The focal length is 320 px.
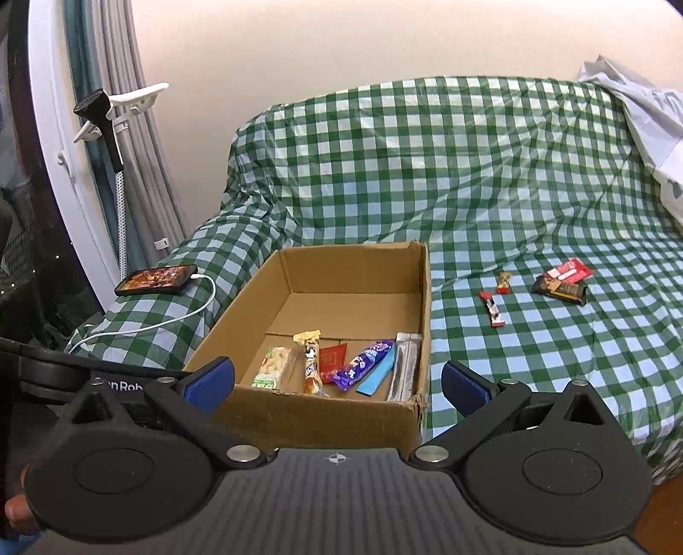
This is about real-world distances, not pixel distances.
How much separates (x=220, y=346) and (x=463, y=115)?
0.79 metres

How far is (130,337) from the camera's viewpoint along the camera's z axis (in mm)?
387

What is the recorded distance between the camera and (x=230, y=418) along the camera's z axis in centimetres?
35.5

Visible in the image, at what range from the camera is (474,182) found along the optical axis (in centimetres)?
70.1

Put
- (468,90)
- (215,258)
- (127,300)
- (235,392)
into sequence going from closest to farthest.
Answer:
(235,392), (127,300), (215,258), (468,90)

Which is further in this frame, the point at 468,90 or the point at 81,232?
the point at 81,232

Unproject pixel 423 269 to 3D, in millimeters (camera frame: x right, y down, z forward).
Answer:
(143, -27, 527)

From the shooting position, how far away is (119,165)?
0.72m

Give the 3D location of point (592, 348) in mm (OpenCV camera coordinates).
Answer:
(414, 103, 393)

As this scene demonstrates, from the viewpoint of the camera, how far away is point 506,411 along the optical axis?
0.07m

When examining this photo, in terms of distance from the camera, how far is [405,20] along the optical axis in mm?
710

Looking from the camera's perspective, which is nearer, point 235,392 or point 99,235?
point 235,392

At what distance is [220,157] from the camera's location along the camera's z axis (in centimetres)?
103.5

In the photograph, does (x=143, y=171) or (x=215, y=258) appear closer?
(x=215, y=258)

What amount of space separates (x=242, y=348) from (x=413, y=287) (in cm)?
32.6

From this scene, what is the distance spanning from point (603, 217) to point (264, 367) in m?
0.93

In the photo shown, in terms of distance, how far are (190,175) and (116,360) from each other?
0.95 metres

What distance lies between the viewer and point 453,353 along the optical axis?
1.577 feet

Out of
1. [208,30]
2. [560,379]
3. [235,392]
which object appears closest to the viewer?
[235,392]

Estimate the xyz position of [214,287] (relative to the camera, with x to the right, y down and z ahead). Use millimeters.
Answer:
(-220, 5, 540)

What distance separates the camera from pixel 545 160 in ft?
2.22

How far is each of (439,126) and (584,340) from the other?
24.39 inches

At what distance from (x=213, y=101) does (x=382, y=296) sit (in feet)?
2.96
